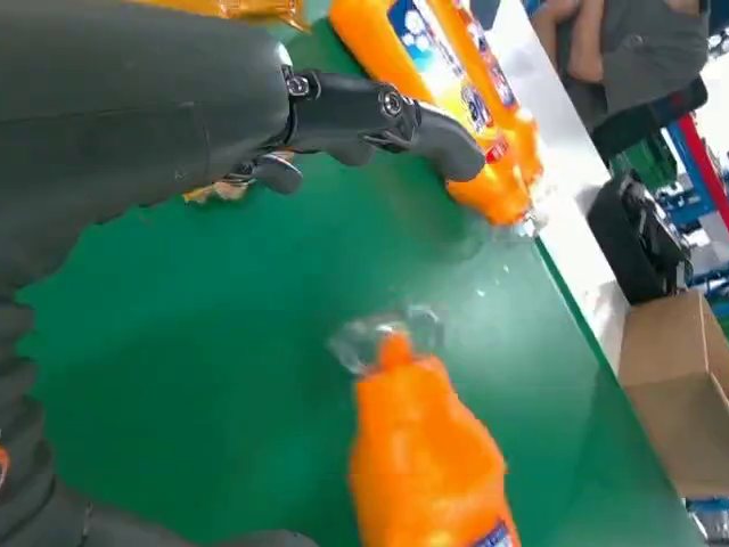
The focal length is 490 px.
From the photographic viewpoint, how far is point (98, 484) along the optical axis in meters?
0.206

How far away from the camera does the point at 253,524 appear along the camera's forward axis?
24.5 centimetres

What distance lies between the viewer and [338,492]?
28.8 cm

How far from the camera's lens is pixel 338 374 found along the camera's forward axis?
32.1cm

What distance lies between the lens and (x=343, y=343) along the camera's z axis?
0.325 m

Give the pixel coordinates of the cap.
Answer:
[395, 349]
